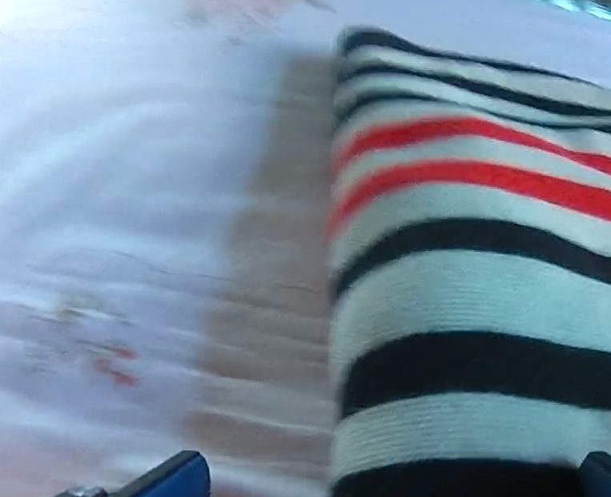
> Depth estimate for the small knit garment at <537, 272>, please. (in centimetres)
16.6 cm
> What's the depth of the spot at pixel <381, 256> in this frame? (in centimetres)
17.8 cm
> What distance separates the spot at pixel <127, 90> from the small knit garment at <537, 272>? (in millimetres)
275 mm
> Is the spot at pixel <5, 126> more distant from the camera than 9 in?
Yep
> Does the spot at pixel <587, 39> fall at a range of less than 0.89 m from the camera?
Yep
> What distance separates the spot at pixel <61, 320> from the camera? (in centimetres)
21.9 cm
